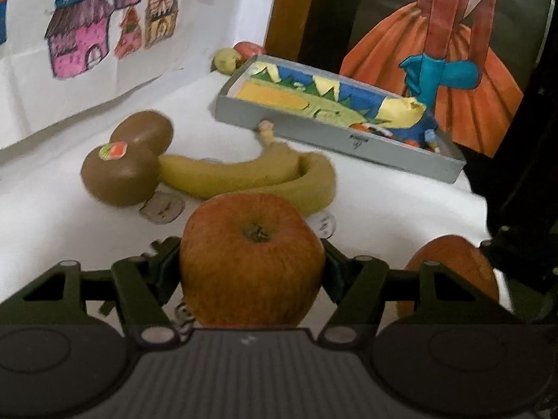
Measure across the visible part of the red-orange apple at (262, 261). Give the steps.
True size ≈ 5.4 cm
Opposite edges: (180, 261), (324, 261)
Size in the image = 324 - 180 = 144 px
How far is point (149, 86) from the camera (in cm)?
40.0
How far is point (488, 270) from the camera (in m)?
0.12
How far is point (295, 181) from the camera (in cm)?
26.5
